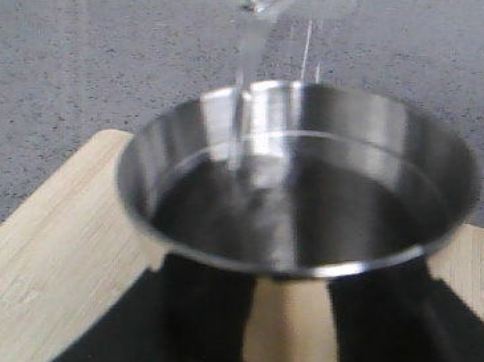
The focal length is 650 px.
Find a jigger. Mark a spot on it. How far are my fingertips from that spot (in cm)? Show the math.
Where the fingertips would meet: at (288, 281), depth: about 11.6 cm
Jigger: at (350, 184), depth: about 10.5 cm
Forward = object depth - fingertip depth = 10.5 - 11.6 = -1.1 cm
Right of the fingertips: about 1.0 cm
Down from the fingertips: about -1.9 cm
Straight-line distance = sqrt(forward^2 + right^2 + down^2) = sqrt((-1.1)^2 + 1.0^2 + (-1.9)^2) = 2.4 cm
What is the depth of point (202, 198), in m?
0.10
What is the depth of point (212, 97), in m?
0.10
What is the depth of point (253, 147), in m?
0.11
